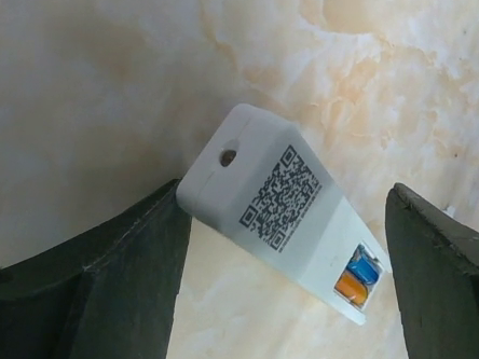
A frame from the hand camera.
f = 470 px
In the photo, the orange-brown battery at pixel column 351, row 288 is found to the right of the gripper.
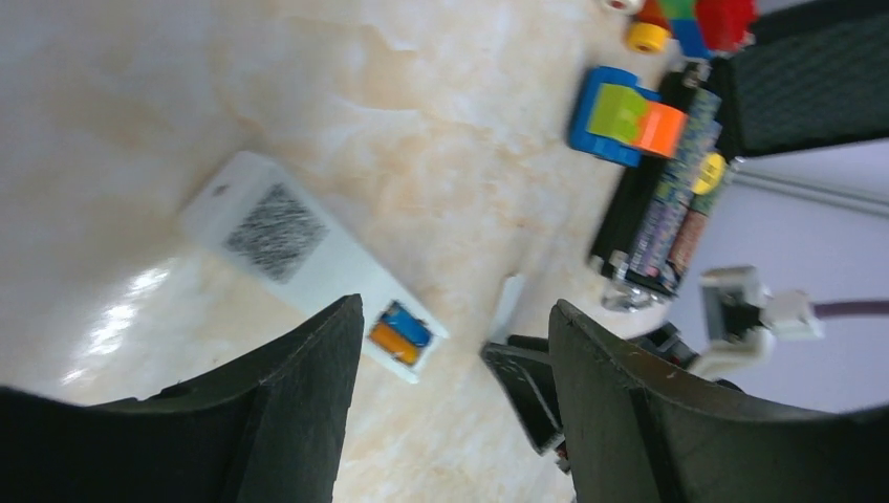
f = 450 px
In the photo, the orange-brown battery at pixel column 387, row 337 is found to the left of the gripper.
